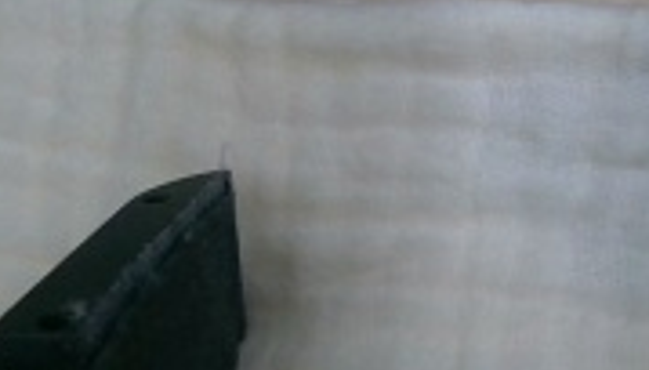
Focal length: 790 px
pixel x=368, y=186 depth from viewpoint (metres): 0.101
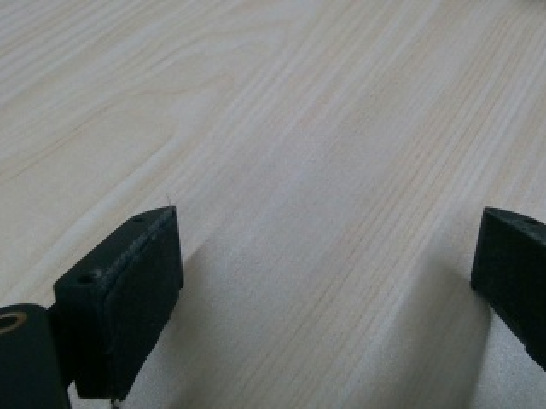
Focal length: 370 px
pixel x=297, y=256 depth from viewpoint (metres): 0.106
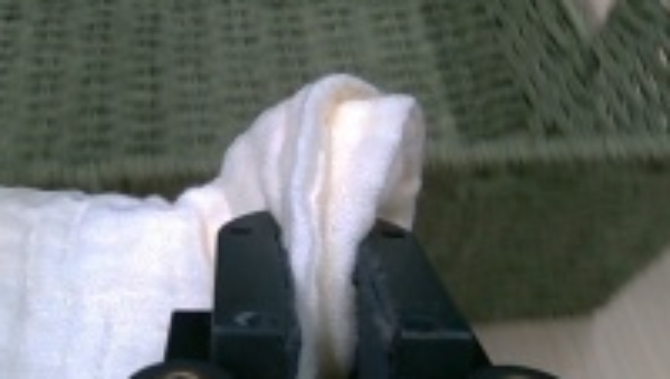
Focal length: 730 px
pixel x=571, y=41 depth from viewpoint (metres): 0.330
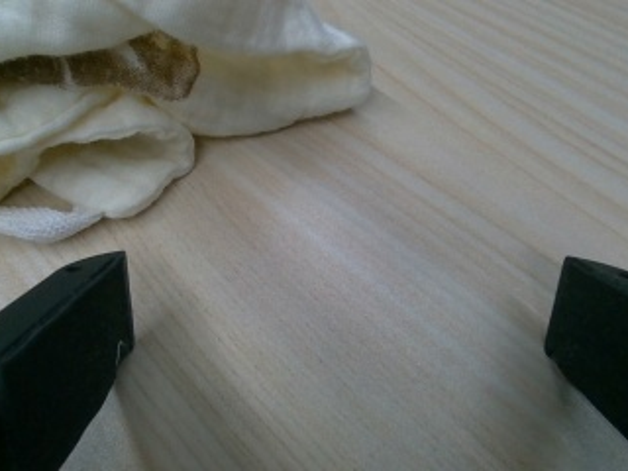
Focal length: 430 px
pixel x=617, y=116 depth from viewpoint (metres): 0.131
